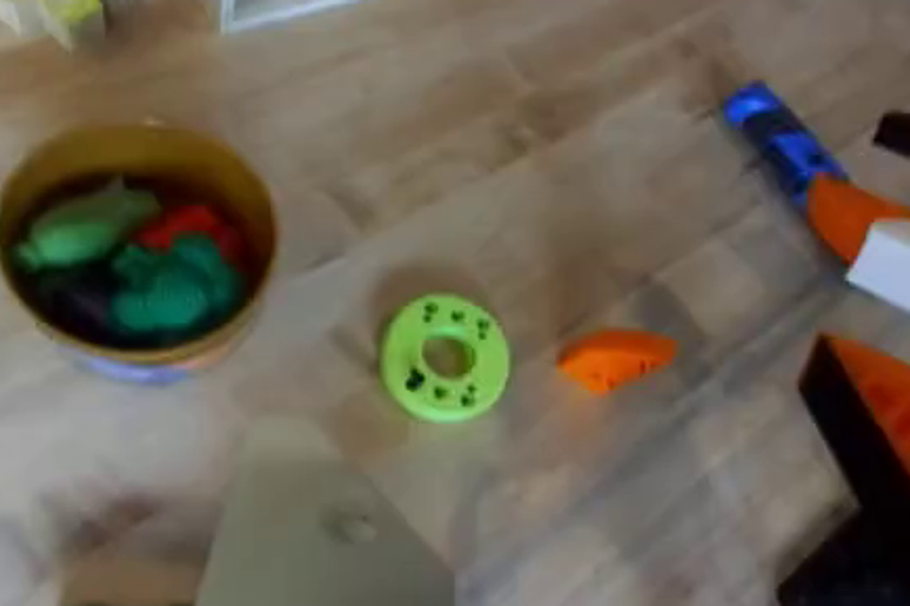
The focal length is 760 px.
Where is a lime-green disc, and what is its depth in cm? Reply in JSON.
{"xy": [439, 397], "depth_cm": 50.7}
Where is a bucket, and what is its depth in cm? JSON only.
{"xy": [154, 156], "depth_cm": 44.5}
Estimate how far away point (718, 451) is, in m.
0.581
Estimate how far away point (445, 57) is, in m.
0.622
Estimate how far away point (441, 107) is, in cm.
60.3
